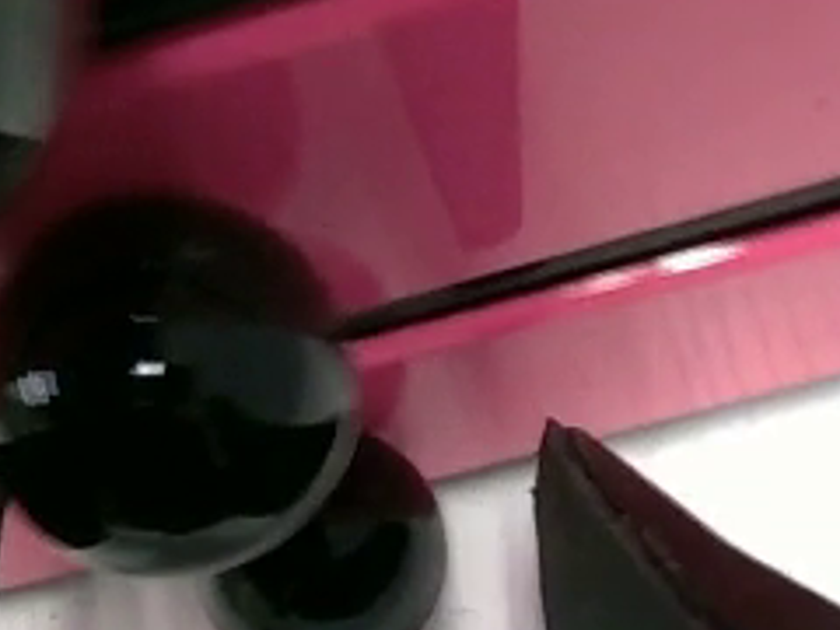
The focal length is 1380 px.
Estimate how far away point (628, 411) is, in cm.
17.2
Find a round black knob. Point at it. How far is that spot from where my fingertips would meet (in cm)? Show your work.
Where the fingertips would meet: at (264, 457), depth ≈ 14.9 cm
Round black knob: at (169, 397), depth ≈ 10.0 cm
Ahead = object depth - fingertip depth = 10.0 - 14.9 = -4.9 cm
Right of the fingertips ≈ -0.5 cm
Down from the fingertips ≈ -1.0 cm
Distance = √(ahead² + right² + down²) = √((-4.9)² + (-0.5)² + (-1.0)²) = 5.0 cm
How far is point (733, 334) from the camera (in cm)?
15.5
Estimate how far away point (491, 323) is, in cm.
14.0
